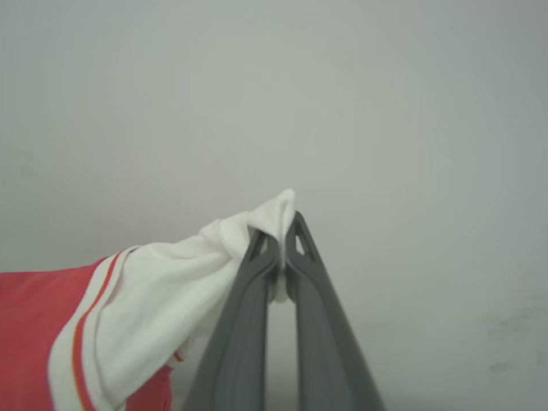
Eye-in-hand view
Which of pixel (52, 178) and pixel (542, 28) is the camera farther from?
Between pixel (52, 178) and pixel (542, 28), the more distant from the lens is pixel (52, 178).
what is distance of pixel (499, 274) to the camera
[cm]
The distance from the camera to pixel (499, 274) is 36.8cm.
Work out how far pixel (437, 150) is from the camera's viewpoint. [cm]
Pixel (437, 150) appears at a camera distance of 32.4cm.
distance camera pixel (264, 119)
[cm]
The camera is separated from pixel (264, 119) by 33.6cm.
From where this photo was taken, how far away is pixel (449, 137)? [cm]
Pixel (449, 137) lies at roughly 31.7cm from the camera.
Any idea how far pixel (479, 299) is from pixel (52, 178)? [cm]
The 3D distance between pixel (479, 299) and pixel (52, 178) comes to 63.8cm.
